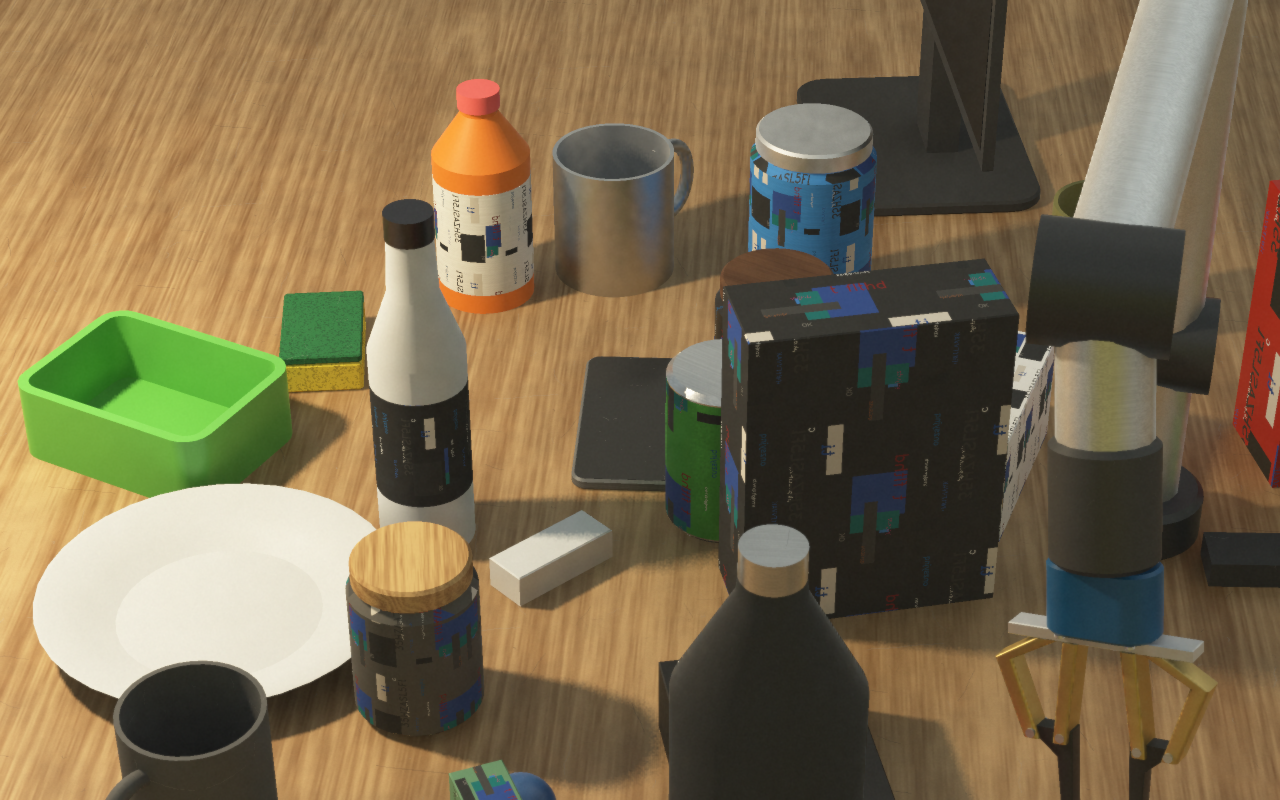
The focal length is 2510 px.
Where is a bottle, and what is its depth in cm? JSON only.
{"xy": [483, 206], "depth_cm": 175.6}
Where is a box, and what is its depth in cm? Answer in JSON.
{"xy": [871, 429], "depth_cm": 143.9}
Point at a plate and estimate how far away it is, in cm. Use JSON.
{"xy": [204, 587], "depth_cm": 153.4}
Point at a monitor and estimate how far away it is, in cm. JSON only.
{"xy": [933, 124], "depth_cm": 197.0}
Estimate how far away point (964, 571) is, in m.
1.51
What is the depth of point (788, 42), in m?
2.17
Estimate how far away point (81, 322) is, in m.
1.80
